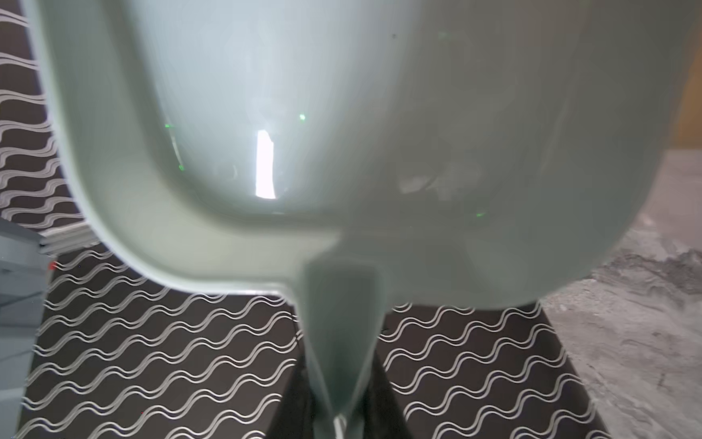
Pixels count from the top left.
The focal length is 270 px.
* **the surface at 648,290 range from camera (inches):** 12.5
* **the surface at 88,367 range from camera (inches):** 19.6
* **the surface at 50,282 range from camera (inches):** 22.2
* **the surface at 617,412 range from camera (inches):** 15.9
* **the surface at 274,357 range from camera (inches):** 20.1
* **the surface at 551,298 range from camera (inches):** 18.1
